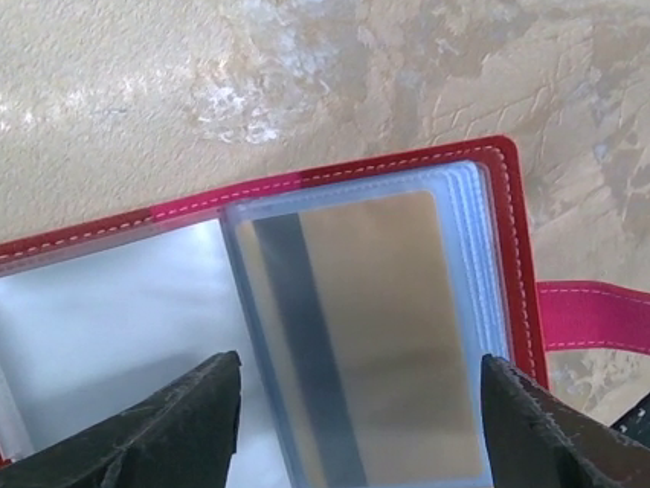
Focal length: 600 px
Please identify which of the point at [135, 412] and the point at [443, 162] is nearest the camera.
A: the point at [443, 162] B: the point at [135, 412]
B
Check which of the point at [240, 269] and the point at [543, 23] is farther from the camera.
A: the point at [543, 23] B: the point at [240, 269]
A
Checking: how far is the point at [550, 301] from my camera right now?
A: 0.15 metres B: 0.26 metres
A
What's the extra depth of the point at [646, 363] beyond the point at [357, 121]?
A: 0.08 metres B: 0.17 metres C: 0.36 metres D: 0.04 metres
A
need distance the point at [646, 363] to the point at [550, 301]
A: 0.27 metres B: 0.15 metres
B
